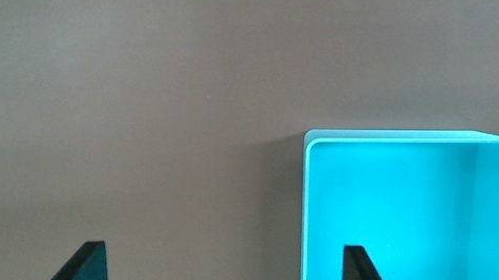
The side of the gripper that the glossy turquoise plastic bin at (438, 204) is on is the right.
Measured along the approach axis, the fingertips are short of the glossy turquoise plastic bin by 34 centimeters.
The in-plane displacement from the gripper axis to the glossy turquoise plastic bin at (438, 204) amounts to 25 centimeters right and 11 centimeters down.
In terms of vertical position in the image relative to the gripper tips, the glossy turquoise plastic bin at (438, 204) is further up.
